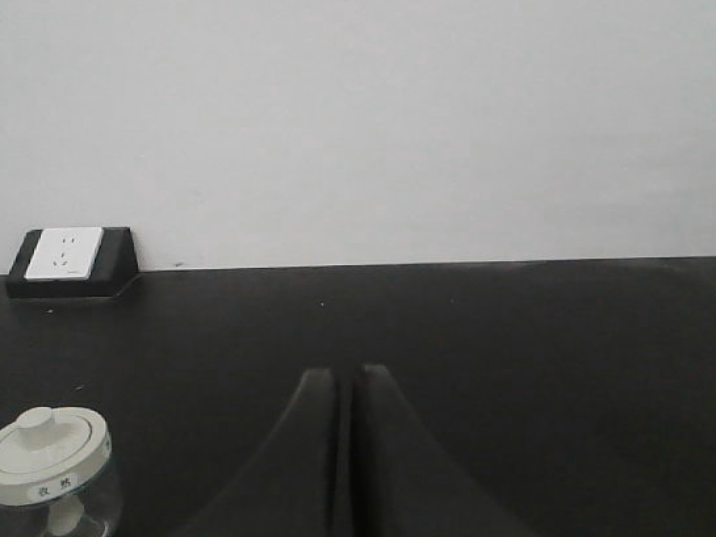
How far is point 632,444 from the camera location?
20.41 inches

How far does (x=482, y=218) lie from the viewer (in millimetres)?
870

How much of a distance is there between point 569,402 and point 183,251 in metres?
0.566

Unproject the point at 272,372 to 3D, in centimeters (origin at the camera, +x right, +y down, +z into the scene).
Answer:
(-8.5, 10.4, 64.6)

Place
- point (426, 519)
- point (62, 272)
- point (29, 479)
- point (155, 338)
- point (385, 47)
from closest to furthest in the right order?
point (426, 519), point (29, 479), point (155, 338), point (385, 47), point (62, 272)

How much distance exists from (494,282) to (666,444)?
1.090ft

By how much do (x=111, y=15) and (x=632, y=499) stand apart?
2.491ft

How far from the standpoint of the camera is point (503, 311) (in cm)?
74.6

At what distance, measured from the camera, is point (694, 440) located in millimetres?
521

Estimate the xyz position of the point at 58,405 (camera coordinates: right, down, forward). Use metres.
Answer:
(-0.284, 0.130, 0.613)

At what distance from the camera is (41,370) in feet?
2.211

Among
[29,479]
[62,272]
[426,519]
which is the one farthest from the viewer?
[62,272]

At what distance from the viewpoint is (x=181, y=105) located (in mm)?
829

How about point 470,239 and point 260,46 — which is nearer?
point 260,46

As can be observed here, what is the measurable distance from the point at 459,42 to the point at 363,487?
30.04 inches

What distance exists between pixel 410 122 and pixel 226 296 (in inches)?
12.73

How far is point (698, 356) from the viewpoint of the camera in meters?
0.640

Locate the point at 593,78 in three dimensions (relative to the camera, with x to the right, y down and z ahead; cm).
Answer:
(28.6, -23.3, 79.2)

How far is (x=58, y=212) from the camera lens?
0.900 metres

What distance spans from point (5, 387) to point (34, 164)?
357 mm

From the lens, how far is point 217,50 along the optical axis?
79.8 centimetres

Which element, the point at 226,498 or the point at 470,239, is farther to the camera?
the point at 470,239

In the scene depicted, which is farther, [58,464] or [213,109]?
[213,109]
